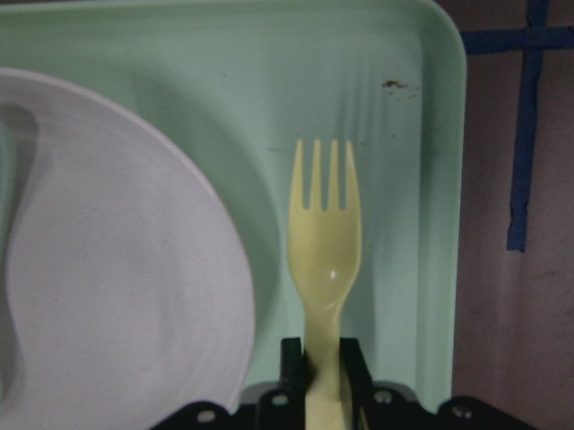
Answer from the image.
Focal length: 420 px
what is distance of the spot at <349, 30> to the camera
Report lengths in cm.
18.1 cm
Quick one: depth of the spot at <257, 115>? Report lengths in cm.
18.5 cm
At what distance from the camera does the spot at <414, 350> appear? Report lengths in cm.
22.0 cm
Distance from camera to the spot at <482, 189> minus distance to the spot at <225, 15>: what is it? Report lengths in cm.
3.2 cm
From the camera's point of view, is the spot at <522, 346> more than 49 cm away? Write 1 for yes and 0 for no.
0
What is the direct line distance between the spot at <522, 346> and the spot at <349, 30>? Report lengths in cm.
19.0 cm
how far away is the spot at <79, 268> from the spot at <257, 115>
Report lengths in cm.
10.6 cm
